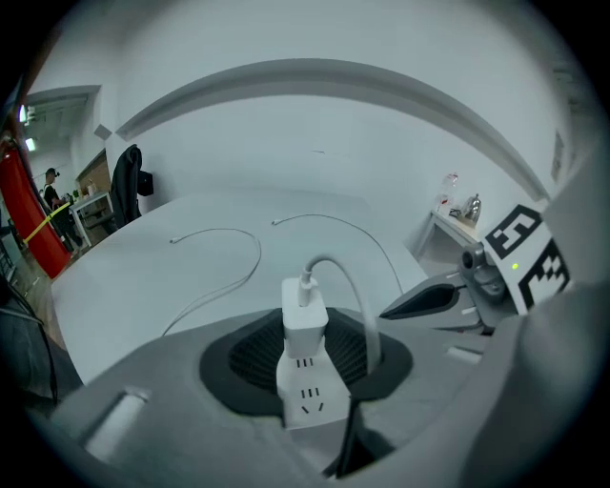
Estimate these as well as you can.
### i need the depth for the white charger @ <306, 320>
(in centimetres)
About 8.8 cm.

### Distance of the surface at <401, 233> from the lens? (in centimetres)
About 98.1 cm.

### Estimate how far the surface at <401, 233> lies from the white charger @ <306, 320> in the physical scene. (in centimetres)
About 117.2 cm.

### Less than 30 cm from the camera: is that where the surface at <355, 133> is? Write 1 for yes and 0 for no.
0

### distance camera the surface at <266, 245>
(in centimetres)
About 33.4 cm.

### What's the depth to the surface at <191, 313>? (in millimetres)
About 166 mm.

